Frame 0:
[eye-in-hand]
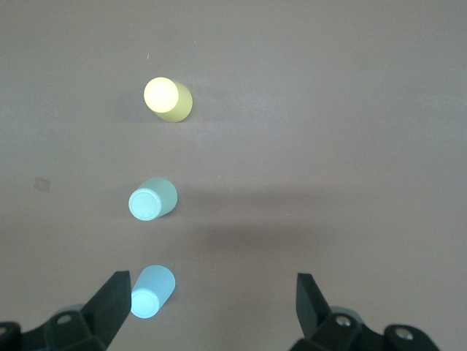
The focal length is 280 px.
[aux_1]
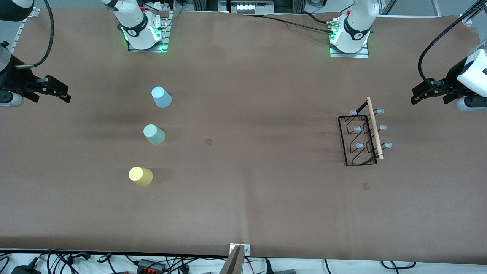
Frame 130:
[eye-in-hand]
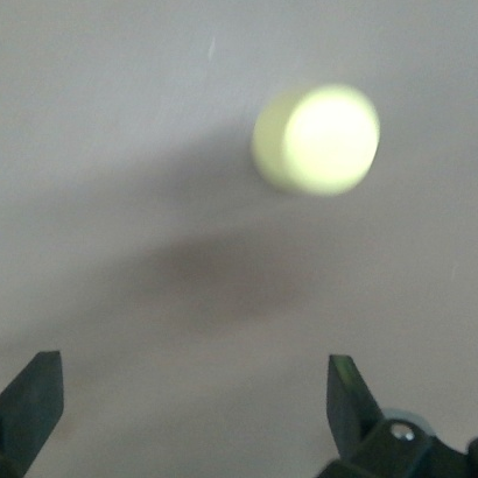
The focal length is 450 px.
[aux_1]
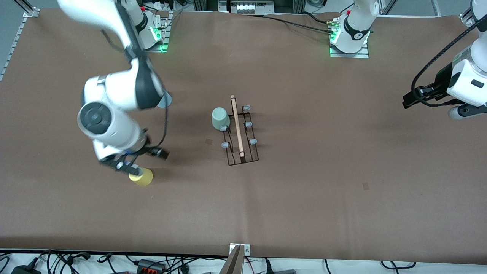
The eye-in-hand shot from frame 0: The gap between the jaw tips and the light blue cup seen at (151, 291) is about 384 millimeters.
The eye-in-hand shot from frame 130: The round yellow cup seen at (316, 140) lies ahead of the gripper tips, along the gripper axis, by 104 millimeters.
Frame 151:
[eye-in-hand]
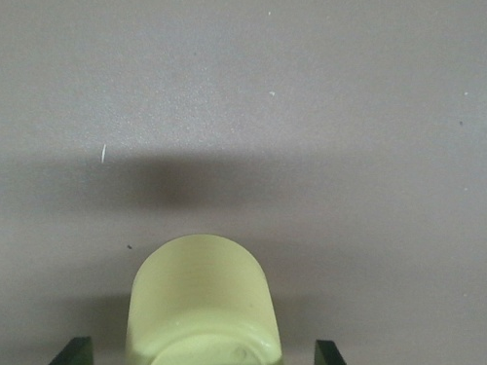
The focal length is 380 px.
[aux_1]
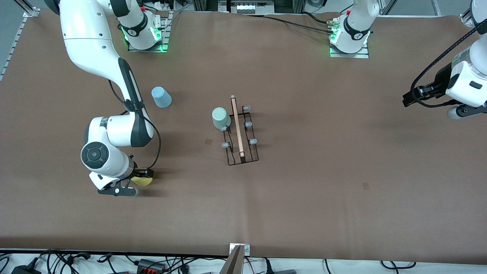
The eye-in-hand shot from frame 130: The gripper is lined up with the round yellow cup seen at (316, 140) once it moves 62 millimeters to the right and 82 millimeters up.
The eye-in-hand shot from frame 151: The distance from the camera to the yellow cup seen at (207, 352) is 124 millimeters.
